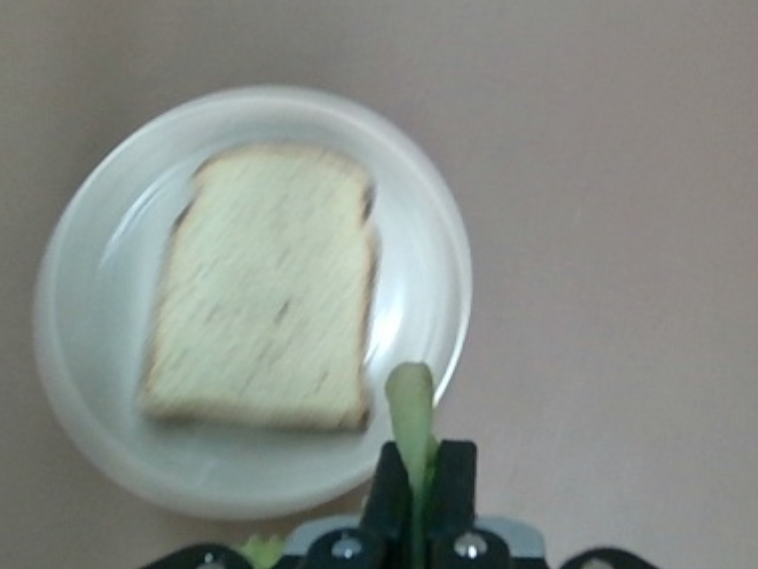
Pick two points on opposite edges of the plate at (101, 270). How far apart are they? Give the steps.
Real span ≈ 21.3 cm
Edge pixels: (100, 469), (401, 134)
Span in the image = √((401 - 100)² + (469 - 134)²) = 450 px
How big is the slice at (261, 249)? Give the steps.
Real span ≈ 13.3 cm
Edge pixels: (252, 424), (268, 143)
Span in the image = √((268 - 252)² + (424 - 143)²) = 281 px
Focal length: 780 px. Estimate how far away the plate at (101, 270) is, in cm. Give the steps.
Distance = focal length × real span / span in the image = 780 × 21.3 / 450 = 36.9 cm
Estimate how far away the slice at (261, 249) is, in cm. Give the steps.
Distance = focal length × real span / span in the image = 780 × 13.3 / 281 = 36.9 cm
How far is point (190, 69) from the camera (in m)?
0.413
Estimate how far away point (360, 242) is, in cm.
38.4
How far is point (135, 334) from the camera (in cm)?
36.6
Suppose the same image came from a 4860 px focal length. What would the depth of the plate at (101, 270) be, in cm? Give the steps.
Distance = focal length × real span / span in the image = 4860 × 21.3 / 450 = 230.0 cm
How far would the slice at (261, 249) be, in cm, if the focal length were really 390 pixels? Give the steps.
Distance = focal length × real span / span in the image = 390 × 13.3 / 281 = 18.5 cm
